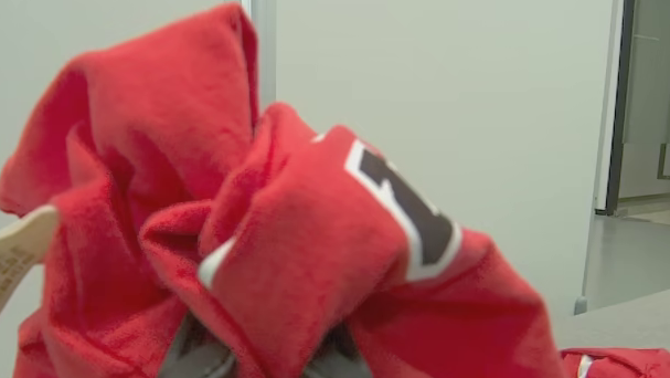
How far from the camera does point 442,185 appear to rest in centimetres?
112.9

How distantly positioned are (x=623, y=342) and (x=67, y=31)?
84.4 centimetres

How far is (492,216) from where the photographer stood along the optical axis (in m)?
1.235

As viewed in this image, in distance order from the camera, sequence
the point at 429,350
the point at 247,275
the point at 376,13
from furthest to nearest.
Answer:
the point at 376,13 → the point at 429,350 → the point at 247,275

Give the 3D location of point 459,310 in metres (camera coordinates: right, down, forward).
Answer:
(0.021, 0.021, 0.094)

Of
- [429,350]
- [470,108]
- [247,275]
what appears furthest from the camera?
[470,108]

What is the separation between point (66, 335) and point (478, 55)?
3.818 ft

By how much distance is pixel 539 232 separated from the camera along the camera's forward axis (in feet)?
4.408

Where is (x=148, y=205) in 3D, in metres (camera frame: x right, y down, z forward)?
(-0.031, 0.003, 0.089)

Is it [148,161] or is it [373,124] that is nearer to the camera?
[148,161]

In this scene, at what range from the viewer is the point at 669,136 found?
193.11 inches

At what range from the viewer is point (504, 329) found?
0.308 feet

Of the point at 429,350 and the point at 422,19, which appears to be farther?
the point at 422,19

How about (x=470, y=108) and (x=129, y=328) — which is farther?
(x=470, y=108)

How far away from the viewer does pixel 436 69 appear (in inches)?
43.11

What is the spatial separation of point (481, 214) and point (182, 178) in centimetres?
117.2

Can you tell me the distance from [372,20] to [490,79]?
328mm

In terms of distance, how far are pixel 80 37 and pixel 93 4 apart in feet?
0.152

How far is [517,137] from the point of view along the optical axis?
1.262 meters

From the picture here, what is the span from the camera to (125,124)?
0.087 meters

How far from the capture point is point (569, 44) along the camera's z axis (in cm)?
134.7

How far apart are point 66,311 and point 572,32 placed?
1.436 meters

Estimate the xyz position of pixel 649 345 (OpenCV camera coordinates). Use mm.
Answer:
(414, 208, 759)
